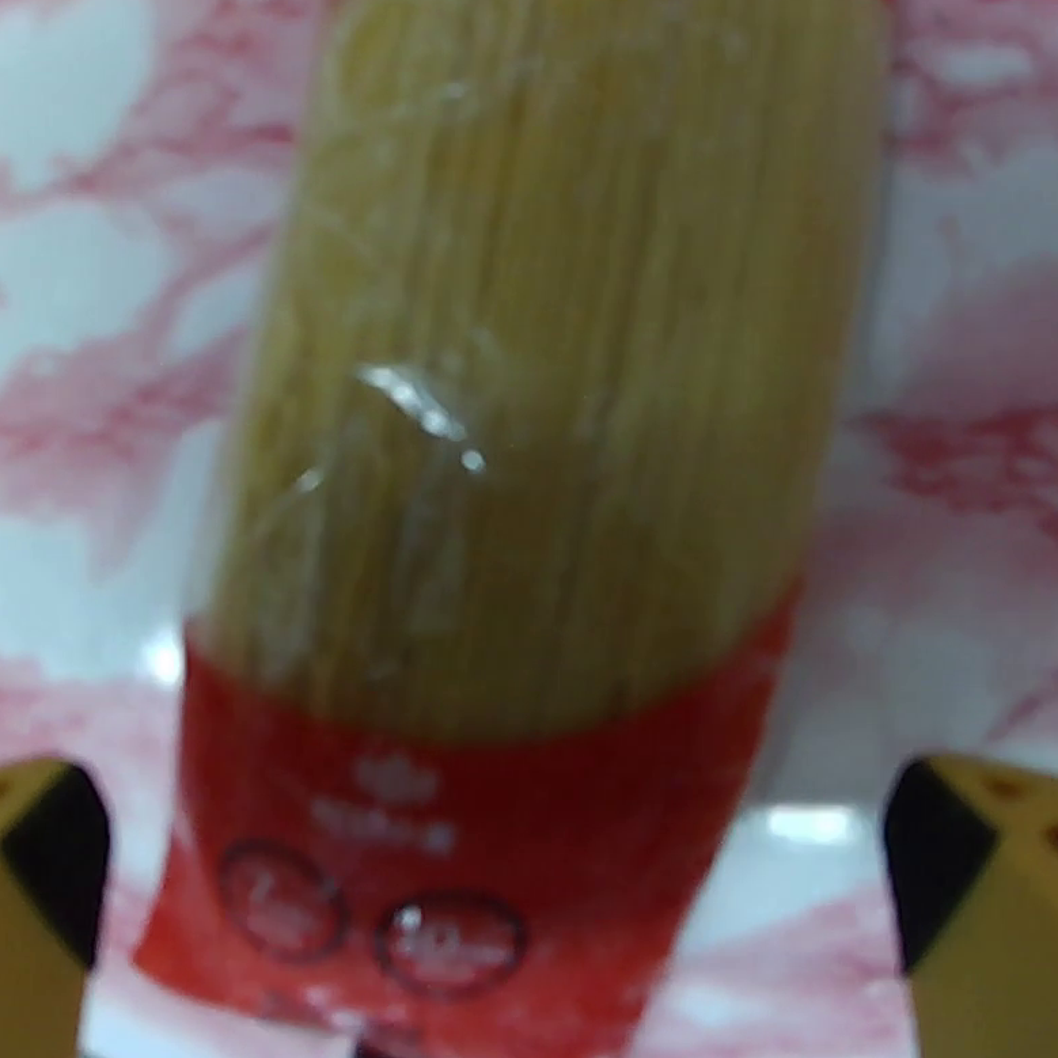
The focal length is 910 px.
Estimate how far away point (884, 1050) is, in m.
0.123
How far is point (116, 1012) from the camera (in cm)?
15.0
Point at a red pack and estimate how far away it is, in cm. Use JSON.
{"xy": [470, 910], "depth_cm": 10.7}
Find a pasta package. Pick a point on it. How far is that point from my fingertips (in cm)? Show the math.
Where the fingertips would meet: pixel (517, 844), depth ≈ 9.0 cm
Pasta package: pixel (524, 462), depth ≈ 10.5 cm
Forward = object depth − fingertip depth = 10.5 − 9.0 = 1.5 cm
Right of the fingertips ≈ 0.1 cm
Down from the fingertips ≈ -4.1 cm
Distance = √(forward² + right² + down²) = √(1.5² + 0.1² + (-4.1)²) = 4.4 cm
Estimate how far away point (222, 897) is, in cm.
11.3
